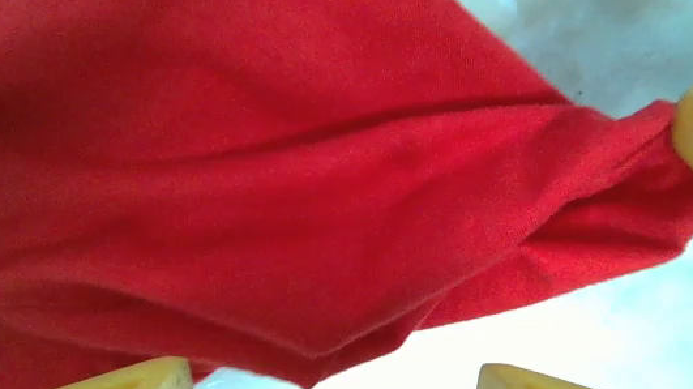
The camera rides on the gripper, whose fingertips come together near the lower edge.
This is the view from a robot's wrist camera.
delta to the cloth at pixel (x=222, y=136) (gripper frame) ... left: 3.0 centimeters; up: 2.7 centimeters; forward: 6.1 centimeters
